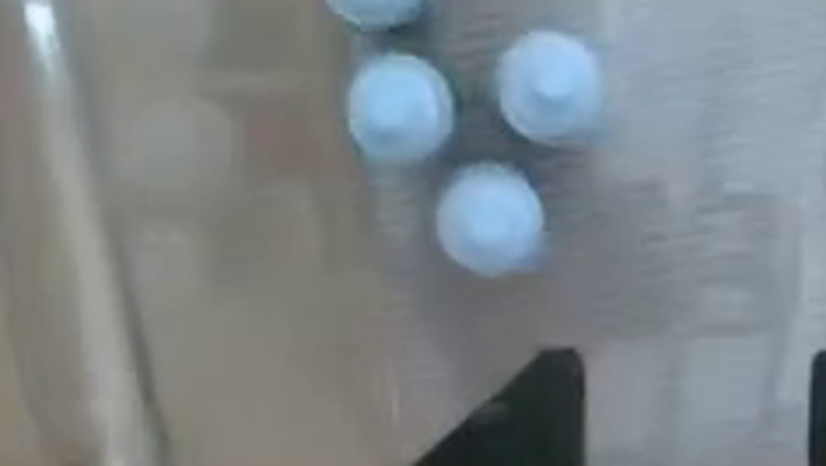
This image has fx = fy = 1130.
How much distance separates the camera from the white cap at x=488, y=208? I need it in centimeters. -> 18.2 centimeters.
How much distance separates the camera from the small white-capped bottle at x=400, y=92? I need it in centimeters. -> 17.9 centimeters.
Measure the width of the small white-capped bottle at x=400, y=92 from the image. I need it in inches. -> 0.7 inches.
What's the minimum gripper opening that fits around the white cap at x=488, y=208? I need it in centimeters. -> 1.8 centimeters.
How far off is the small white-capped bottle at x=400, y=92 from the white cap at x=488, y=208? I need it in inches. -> 0.9 inches.
